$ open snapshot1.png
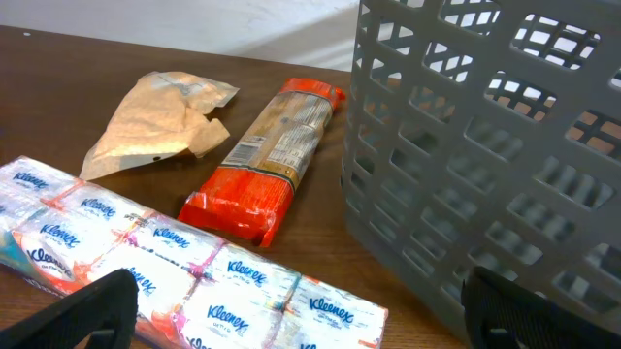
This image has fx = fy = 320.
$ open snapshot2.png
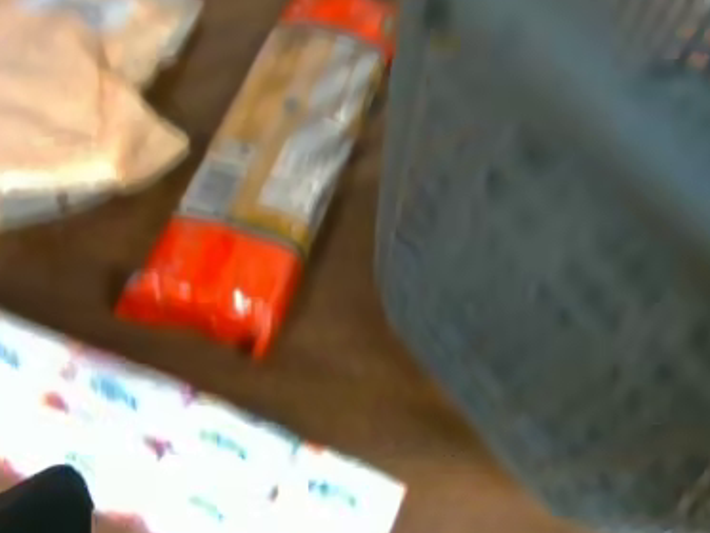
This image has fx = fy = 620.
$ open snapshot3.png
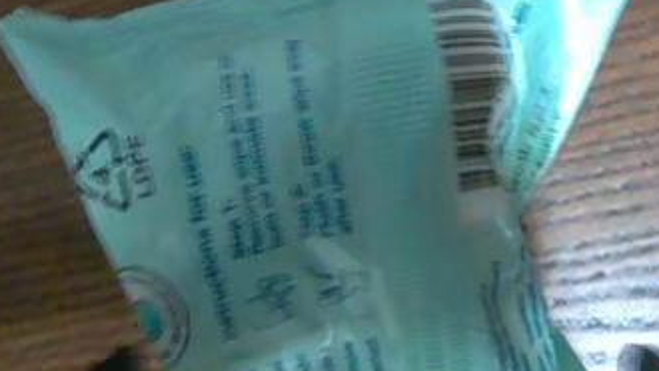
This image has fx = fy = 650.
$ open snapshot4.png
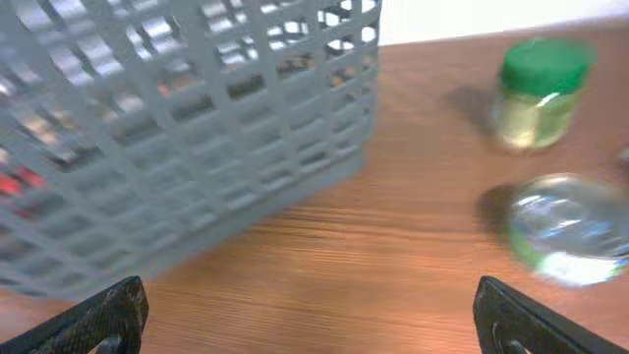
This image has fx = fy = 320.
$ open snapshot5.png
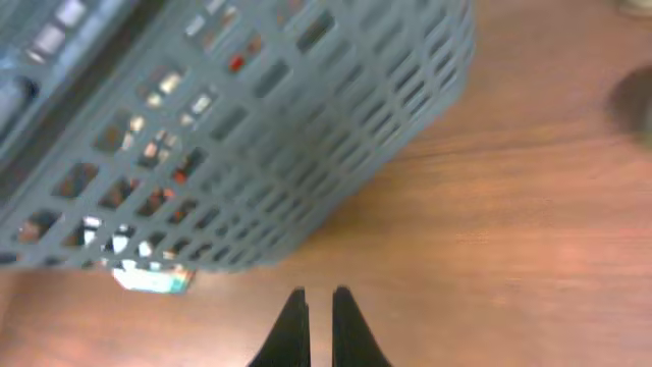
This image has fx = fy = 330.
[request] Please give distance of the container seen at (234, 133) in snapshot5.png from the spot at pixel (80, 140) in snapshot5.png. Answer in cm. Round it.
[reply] 8 centimeters
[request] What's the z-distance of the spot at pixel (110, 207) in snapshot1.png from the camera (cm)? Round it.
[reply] 20 centimeters
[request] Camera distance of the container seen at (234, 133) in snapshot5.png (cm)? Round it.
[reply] 21 centimeters
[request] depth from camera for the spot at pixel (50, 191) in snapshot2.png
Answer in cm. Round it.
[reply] 38 centimeters
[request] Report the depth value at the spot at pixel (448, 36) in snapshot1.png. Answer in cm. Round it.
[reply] 14 centimeters
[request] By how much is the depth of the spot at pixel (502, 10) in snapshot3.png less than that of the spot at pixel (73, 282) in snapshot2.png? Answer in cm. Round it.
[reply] 30 centimeters
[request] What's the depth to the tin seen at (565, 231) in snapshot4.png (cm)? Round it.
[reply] 21 centimeters
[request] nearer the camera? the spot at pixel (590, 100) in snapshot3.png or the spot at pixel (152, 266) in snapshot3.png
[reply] the spot at pixel (152, 266) in snapshot3.png
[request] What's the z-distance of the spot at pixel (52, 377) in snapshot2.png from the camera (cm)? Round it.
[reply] 29 centimeters
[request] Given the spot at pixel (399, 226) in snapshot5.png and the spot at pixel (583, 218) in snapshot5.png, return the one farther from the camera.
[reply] the spot at pixel (399, 226) in snapshot5.png
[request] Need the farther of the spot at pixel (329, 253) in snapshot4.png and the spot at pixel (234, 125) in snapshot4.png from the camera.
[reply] the spot at pixel (329, 253) in snapshot4.png
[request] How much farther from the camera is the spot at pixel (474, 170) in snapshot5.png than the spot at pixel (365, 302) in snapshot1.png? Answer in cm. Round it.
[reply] 13 centimeters
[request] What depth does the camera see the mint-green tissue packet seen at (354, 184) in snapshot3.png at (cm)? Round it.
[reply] 8 centimeters
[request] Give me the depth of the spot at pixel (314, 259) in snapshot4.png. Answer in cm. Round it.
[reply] 27 centimeters
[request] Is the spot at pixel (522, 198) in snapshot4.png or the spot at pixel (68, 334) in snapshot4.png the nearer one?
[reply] the spot at pixel (68, 334) in snapshot4.png
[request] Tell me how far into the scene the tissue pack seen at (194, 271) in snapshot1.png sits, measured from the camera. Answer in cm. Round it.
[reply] 18 centimeters
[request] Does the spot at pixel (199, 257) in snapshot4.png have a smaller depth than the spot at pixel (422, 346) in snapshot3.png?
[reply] no
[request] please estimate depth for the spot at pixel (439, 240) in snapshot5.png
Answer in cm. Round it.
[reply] 30 centimeters
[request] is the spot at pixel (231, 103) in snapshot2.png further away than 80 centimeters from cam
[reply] no
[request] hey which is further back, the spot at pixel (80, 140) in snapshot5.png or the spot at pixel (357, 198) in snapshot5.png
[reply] the spot at pixel (357, 198) in snapshot5.png
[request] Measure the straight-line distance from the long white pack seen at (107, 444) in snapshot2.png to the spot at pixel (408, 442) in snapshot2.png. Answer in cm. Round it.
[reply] 16 centimeters
